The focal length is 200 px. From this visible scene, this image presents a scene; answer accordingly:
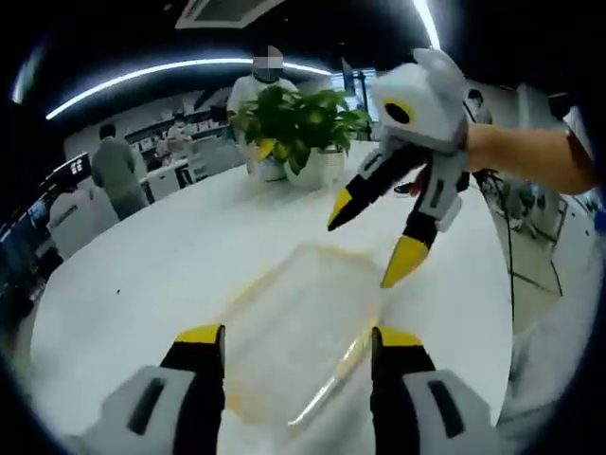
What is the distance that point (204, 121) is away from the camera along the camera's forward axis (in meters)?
4.38

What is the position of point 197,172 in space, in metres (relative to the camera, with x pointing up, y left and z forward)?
(0.829, 1.349, 2.295)

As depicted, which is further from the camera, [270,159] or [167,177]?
[167,177]

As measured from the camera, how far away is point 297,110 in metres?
0.44

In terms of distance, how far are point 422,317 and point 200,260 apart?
37.9 centimetres

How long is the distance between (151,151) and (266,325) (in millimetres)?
5376

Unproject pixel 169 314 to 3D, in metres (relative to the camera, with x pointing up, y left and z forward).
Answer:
(-0.118, 0.196, 0.236)

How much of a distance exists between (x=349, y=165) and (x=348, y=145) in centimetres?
31.4

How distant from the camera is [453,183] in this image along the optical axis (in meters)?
0.12

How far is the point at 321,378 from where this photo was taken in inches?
6.28

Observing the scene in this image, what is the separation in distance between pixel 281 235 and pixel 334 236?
104 millimetres

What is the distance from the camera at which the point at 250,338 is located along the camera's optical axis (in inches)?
8.15

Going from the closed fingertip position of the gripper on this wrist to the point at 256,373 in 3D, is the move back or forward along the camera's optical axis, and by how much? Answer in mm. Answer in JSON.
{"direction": "forward", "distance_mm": 45}

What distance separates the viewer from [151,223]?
55.2 cm

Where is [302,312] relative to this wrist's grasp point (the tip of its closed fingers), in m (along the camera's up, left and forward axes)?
(-0.045, -0.006, 0.112)

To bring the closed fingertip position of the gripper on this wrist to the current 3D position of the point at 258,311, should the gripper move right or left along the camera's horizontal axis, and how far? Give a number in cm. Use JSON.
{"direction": "left", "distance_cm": 5.2}

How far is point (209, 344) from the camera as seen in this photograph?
3.17 inches

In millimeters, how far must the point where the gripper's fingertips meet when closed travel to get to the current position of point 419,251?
104

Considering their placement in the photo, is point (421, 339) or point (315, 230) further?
point (315, 230)

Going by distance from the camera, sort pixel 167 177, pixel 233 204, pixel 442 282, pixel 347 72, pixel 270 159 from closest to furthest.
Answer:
pixel 442 282, pixel 233 204, pixel 270 159, pixel 347 72, pixel 167 177

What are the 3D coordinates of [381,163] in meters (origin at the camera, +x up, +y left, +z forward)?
(0.071, -0.081, 0.179)

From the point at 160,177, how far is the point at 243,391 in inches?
113.60

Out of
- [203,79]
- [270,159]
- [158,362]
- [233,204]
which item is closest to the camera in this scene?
[158,362]

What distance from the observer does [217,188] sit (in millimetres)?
767

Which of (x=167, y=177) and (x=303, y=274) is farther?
(x=167, y=177)

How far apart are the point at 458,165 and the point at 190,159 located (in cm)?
277.2

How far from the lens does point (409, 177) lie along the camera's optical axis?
2.177 feet
